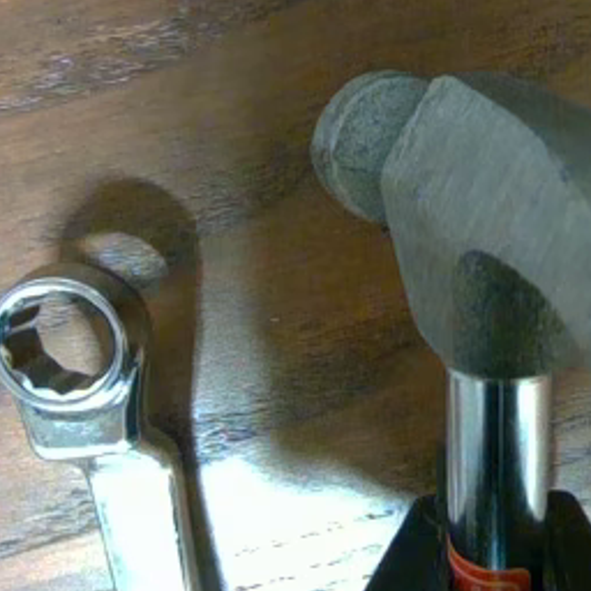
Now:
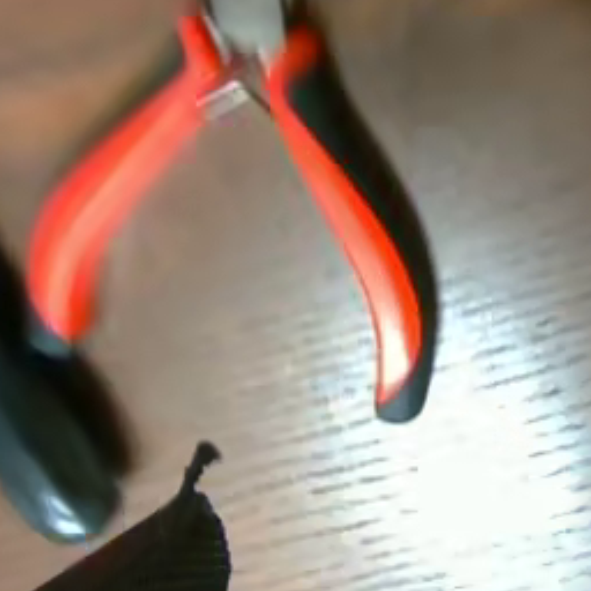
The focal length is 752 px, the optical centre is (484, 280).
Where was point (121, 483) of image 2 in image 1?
out of view
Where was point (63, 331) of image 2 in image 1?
out of view
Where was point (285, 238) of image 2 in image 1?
out of view
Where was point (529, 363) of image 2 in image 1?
out of view
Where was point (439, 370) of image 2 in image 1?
out of view
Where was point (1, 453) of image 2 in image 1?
out of view
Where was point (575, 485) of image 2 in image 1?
out of view
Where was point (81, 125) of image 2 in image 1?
out of view
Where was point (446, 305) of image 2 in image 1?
out of view
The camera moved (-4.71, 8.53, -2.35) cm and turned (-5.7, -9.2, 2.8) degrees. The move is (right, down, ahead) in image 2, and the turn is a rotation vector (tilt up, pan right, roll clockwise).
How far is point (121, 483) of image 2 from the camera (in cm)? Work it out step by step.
Match in image 1: out of view, so can't triangulate
Estimated depth ≈ 18.4 cm
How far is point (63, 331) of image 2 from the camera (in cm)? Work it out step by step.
Match in image 1: out of view, so can't triangulate
Estimated depth ≈ 15.8 cm
